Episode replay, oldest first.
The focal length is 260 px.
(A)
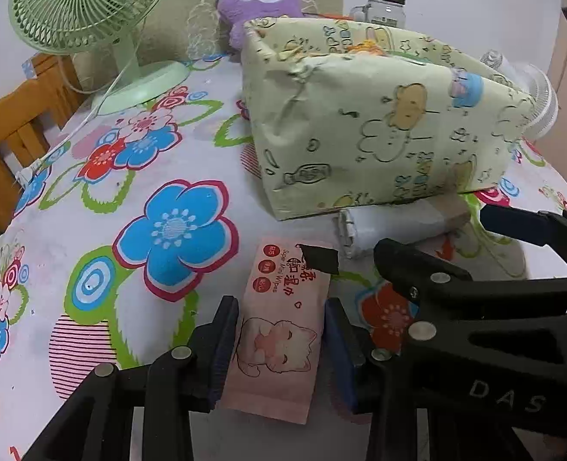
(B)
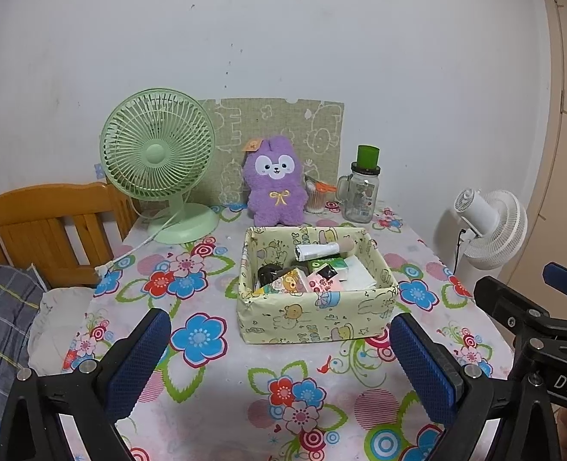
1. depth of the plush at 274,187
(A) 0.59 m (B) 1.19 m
A
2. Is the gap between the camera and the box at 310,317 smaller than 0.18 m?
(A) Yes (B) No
B
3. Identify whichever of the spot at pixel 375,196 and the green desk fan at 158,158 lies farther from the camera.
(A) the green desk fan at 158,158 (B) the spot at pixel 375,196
B
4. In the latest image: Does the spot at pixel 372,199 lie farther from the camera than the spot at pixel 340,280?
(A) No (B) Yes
B
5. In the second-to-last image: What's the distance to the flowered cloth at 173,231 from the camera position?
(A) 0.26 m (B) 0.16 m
B
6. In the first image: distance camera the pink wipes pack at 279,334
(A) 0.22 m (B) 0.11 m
B
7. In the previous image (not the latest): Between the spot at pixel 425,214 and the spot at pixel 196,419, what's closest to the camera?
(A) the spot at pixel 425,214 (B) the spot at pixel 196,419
B
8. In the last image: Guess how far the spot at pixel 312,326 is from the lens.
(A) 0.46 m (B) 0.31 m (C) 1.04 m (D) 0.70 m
B
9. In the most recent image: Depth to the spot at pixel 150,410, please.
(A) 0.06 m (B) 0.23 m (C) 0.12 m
B
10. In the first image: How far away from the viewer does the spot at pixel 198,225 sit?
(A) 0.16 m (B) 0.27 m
A
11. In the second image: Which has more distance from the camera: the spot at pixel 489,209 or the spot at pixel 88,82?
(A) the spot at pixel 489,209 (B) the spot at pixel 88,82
A
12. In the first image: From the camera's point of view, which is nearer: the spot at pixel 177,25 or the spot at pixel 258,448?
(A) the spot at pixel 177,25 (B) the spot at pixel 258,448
B
